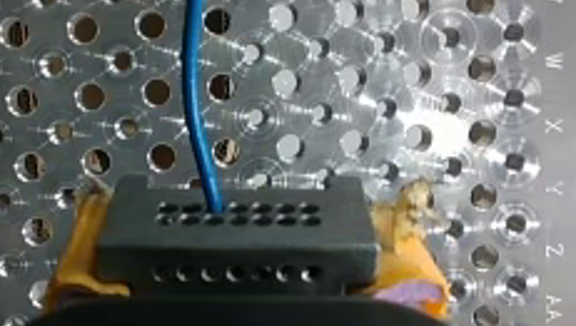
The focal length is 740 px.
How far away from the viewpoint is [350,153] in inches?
9.27

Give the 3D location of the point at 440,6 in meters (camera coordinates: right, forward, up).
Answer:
(0.046, 0.233, 0.048)

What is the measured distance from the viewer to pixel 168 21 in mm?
223

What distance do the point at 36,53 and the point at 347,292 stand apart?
0.14 metres

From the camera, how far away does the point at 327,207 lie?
0.12 meters

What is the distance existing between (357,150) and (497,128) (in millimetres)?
45

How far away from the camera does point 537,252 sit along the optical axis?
24.8cm

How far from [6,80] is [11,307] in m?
0.07

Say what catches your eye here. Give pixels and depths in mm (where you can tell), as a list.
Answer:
- black connector (230, 230): 113 mm
- blue cable (195, 33)

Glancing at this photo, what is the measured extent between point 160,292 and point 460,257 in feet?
0.50

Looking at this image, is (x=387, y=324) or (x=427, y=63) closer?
(x=387, y=324)

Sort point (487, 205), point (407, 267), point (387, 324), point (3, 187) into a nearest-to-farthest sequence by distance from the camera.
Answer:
point (387, 324), point (407, 267), point (3, 187), point (487, 205)

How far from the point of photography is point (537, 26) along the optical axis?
238 mm

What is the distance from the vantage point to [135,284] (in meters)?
0.11

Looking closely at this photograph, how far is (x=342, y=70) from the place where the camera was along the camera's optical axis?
0.23 metres

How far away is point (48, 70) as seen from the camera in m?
0.22

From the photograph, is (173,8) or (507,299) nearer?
(173,8)

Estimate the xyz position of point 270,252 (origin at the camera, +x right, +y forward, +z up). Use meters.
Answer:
(-0.003, 0.109, -0.013)
